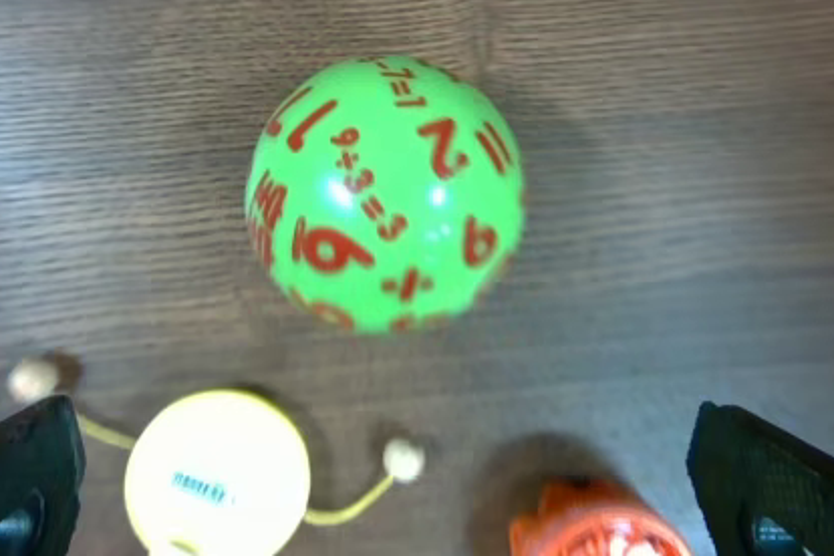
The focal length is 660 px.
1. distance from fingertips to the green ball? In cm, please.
Approximately 4.4 centimeters
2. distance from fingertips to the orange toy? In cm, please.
Approximately 11.2 centimeters
